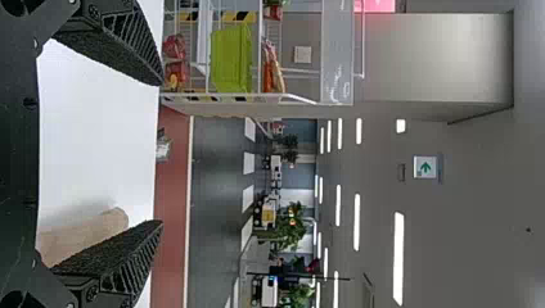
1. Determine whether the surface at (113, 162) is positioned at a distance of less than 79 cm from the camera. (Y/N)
Y
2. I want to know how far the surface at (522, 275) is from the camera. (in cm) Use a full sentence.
The distance between the lens and the surface at (522, 275) is 188.2 cm.
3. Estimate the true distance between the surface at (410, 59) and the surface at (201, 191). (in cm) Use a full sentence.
The 3D distance between the surface at (410, 59) and the surface at (201, 191) comes to 275.3 cm.
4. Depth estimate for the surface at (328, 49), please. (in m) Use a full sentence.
Looking through the camera, the surface at (328, 49) is about 1.657 m away.
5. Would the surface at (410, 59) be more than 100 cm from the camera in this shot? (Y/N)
Y
